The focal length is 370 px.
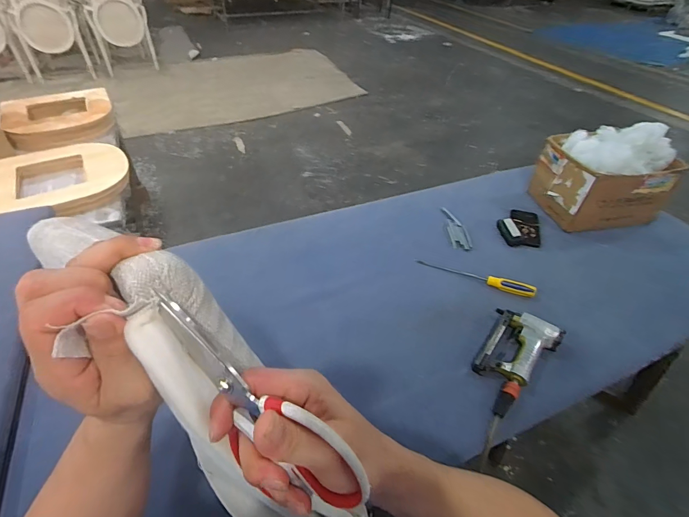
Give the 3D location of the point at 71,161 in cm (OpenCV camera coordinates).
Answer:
(-109.1, -38.8, 147.6)

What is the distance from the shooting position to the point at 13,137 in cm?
157.8

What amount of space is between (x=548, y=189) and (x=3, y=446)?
1.376 metres

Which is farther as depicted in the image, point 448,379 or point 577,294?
point 577,294

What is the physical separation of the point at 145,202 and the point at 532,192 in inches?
83.17

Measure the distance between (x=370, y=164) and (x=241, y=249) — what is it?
1.680m

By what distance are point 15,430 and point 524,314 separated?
99.3 cm

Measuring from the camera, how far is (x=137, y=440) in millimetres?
307

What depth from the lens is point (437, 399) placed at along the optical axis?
67.0 centimetres

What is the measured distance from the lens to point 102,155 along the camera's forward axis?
147.0 centimetres

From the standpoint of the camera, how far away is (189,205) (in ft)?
7.901

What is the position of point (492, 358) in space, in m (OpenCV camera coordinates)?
(0.296, 0.200, 0.741)

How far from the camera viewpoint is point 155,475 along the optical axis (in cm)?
60.8

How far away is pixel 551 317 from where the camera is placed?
1184 millimetres

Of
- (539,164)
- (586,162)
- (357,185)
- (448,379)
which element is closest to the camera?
(448,379)

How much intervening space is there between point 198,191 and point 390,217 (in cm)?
182.6

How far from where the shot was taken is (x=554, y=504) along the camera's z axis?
1.175m

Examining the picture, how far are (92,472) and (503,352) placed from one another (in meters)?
0.697

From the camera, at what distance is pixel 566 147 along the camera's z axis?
3.464ft

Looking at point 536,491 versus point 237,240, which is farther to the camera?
point 536,491

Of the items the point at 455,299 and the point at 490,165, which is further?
the point at 490,165

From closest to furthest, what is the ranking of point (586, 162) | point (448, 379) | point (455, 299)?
point (448, 379) → point (455, 299) → point (586, 162)

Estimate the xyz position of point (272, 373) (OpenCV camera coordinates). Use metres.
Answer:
(-0.052, 0.084, 0.267)
